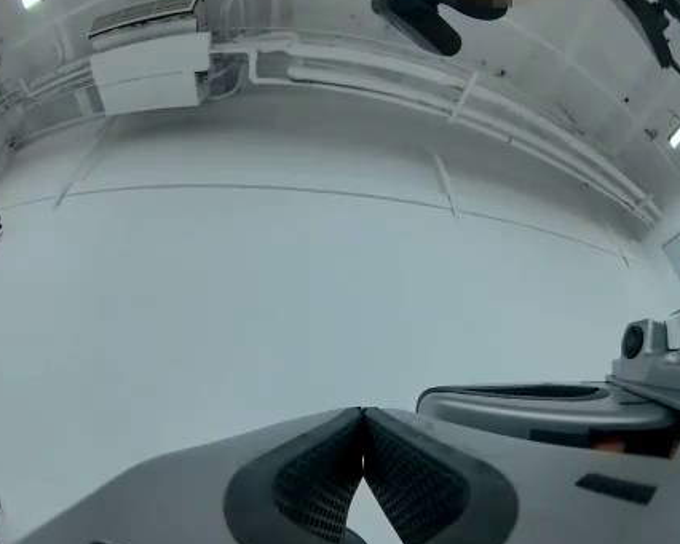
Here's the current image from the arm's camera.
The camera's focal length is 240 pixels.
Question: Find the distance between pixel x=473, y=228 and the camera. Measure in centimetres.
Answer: about 140.0 cm

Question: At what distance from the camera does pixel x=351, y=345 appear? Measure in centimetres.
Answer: about 92.1 cm

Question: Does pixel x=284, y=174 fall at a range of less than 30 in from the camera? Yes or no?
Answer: no

